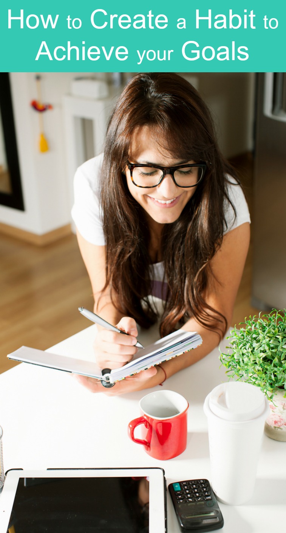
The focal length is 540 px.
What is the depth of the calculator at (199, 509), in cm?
81.1
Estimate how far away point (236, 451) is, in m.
0.792
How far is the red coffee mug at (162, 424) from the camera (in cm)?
92.1
